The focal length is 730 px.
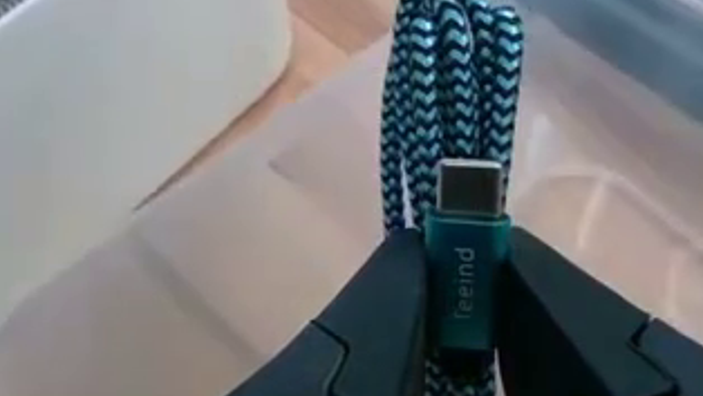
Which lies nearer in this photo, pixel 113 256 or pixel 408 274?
pixel 408 274

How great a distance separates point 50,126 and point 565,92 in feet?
0.444

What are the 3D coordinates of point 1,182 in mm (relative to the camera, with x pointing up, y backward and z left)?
(4, -159, 74)

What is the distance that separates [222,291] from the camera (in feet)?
0.627

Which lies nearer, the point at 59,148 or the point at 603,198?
the point at 59,148

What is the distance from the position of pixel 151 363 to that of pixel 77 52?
0.253 ft

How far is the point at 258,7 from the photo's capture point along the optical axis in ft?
0.631

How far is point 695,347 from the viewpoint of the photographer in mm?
69

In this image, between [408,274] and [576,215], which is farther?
[576,215]

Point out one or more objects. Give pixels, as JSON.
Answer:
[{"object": "teal braided USB cable", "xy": [453, 171]}]

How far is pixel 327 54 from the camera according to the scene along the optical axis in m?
0.225

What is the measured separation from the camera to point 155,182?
0.205 meters

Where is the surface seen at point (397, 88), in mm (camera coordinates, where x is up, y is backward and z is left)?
(16, -102, -7)

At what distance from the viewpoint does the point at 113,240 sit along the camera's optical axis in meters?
0.202

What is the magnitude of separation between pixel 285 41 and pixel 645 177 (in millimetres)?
109

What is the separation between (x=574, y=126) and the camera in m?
0.201

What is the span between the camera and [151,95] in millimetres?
181

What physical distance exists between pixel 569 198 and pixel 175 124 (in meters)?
0.106
